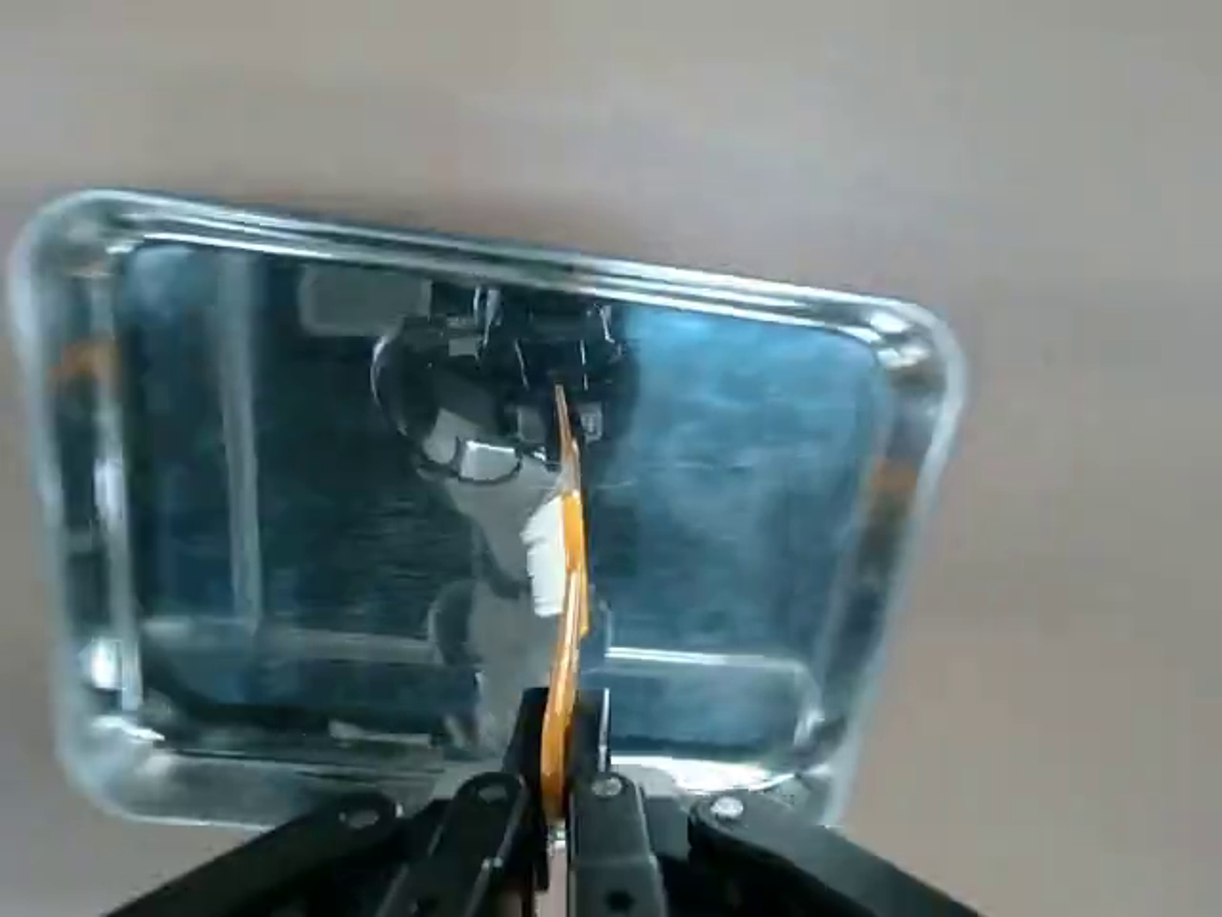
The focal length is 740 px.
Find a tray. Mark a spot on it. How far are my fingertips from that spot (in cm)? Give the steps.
Where the fingertips would meet: at (573, 720), depth ≈ 15.6 cm
Tray: at (298, 621), depth ≈ 25.7 cm
Ahead = object depth - fingertip depth = 25.7 - 15.6 = 10.1 cm
Right of the fingertips ≈ -10.1 cm
Down from the fingertips ≈ 0.1 cm
Straight-line distance = √(ahead² + right² + down²) = √(10.1² + (-10.1)² + 0.1²) = 14.3 cm
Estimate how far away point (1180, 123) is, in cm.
22.4
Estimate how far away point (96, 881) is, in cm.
28.7
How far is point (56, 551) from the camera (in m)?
0.23
